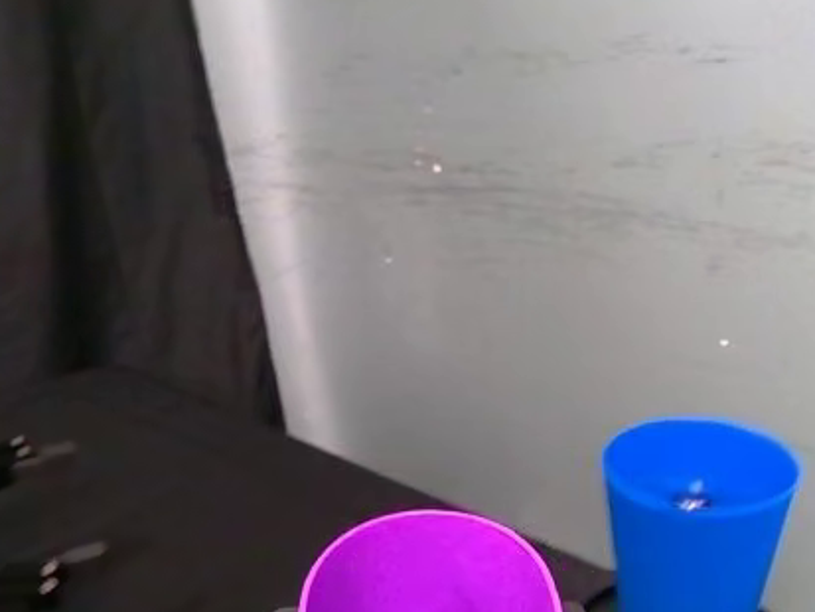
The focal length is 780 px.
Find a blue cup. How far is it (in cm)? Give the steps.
Position in the image: (695, 545)
Endpoints: (609, 526), (768, 574)
Span in the image = √((768 - 609)² + (574 - 526)²) = 166 px
Physical span ≈ 5.1 cm
Depth = focal length · physical span / span in the image = 780 · 5.1 / 166 = 24.0 cm
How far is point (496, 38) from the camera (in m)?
0.737
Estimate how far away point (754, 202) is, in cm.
62.8
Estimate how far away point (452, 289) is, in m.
0.892
